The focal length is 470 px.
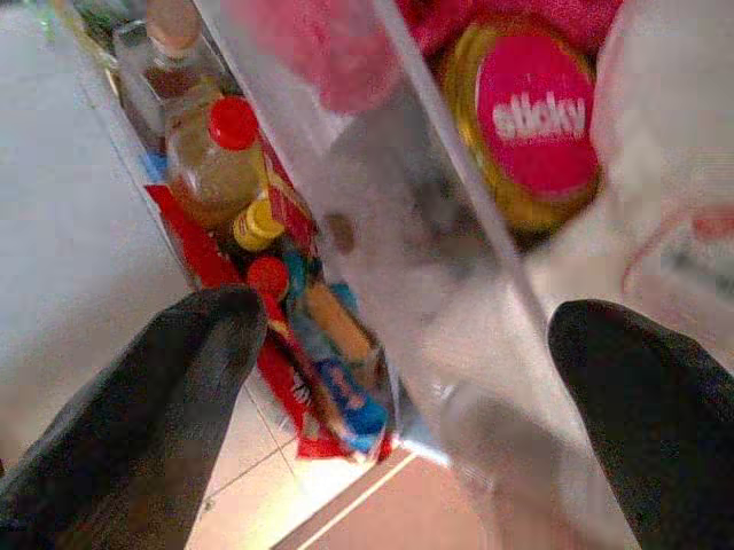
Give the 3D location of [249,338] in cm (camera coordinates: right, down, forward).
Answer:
(-2.4, 1.4, 9.5)

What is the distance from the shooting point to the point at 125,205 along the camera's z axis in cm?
62.8

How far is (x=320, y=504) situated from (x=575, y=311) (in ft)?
2.421

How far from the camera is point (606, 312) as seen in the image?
8.8cm

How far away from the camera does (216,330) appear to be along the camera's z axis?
0.077 meters

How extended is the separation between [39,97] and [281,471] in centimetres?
61.1

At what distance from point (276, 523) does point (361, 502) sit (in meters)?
0.151

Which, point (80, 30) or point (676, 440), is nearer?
point (676, 440)

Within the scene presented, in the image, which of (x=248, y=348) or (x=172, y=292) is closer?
(x=248, y=348)

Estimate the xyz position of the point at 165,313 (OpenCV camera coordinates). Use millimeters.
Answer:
(-33, 7, 77)

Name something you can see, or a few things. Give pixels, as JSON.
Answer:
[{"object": "pink jar lid", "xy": [533, 108]}, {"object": "red-capped bottle", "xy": [219, 159]}]

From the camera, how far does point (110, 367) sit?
0.065 meters

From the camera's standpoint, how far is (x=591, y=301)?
9.5 centimetres

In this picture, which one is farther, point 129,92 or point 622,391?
point 129,92

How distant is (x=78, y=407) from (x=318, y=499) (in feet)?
2.462

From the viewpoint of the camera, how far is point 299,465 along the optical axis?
71.2 cm

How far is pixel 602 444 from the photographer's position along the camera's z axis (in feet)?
0.280

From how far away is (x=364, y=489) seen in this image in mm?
764
